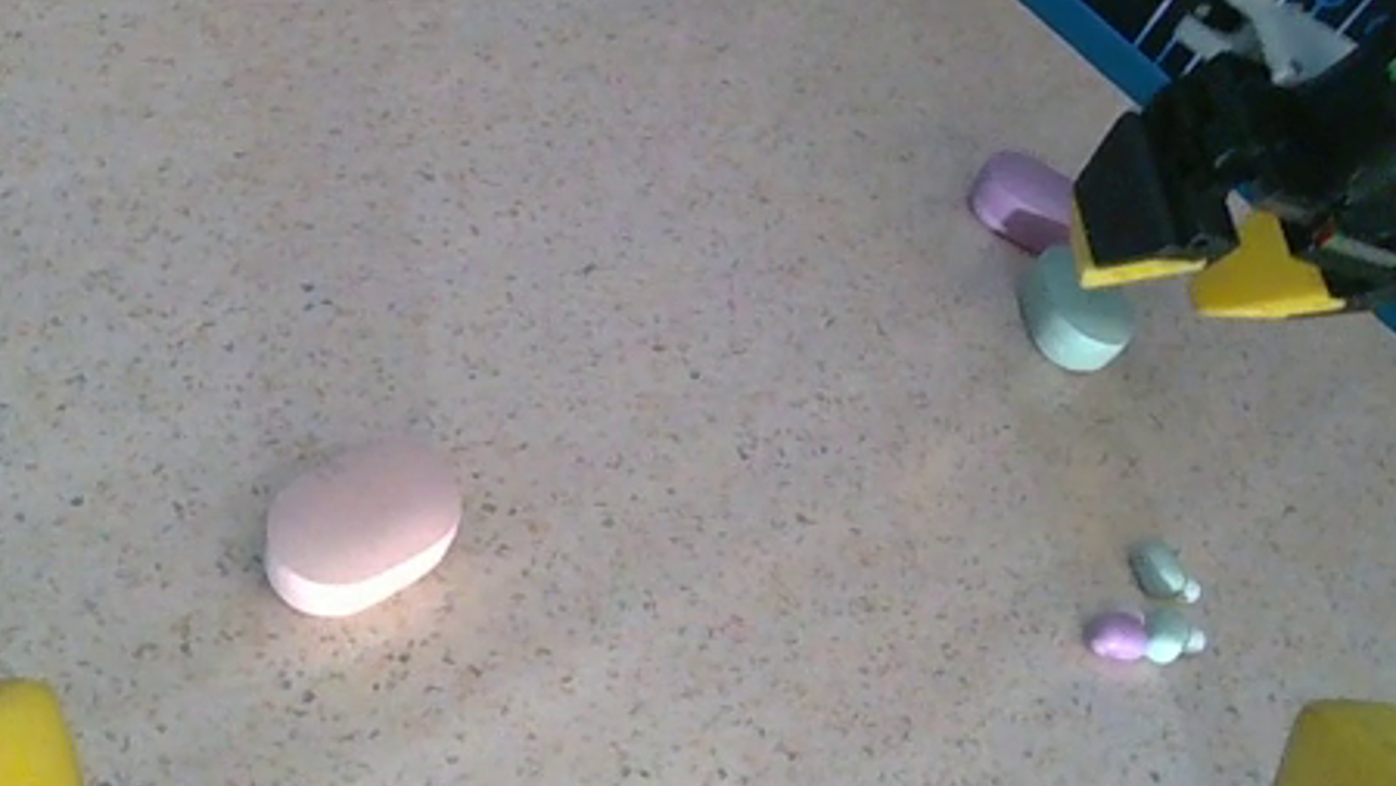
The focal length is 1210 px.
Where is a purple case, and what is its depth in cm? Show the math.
Pixel: (1018, 194)
Opposite edges: (1008, 237), (1044, 164)
Apparent size = sqrt((1044 - 1008)**2 + (237 - 164)**2) = 81 px
True size ~ 3.9 cm
Depth = focal length * true size / apparent size = 1210 * 3.9 / 81 = 58.3 cm
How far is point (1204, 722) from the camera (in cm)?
42.3
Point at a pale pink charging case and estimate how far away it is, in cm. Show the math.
Pixel: (362, 526)
Opposite edges: (269, 574), (453, 482)
Apparent size = sqrt((453 - 269)**2 + (574 - 482)**2) = 206 px
True size ~ 5.9 cm
Depth = focal length * true size / apparent size = 1210 * 5.9 / 206 = 34.7 cm
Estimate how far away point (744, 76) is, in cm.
59.6
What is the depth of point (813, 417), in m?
0.461
